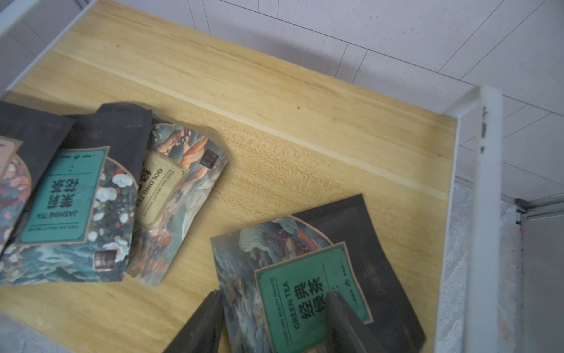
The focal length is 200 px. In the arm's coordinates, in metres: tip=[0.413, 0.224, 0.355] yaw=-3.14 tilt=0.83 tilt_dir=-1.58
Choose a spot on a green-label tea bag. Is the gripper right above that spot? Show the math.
Green-label tea bag: at (305, 275)
Where the gripper would land: (274, 300)
Gap right in the picture ≈ 0.015 m
Gap up in the picture ≈ 0.011 m
Picture right, in the arm's axes = (cos(yaw), sin(yaw)) = (cos(-3.14), sin(-3.14)) = (-1.000, -0.002)
Picture up, in the arm's axes = (-sin(yaw), cos(yaw)) = (0.002, -1.000)
Move = gap right × picture right + gap up × picture up = 0.015 × (-1.000, -0.002) + 0.011 × (0.002, -1.000) = (-0.015, -0.011) m
Goal = tip + move = (0.413, 0.224) + (-0.015, -0.011) = (0.398, 0.213) m
Distance to move = √((-0.015)² + (-0.011)²) = 0.019 m
Lined up (within 0.02 m)? 0.019 < 0.02, so yes
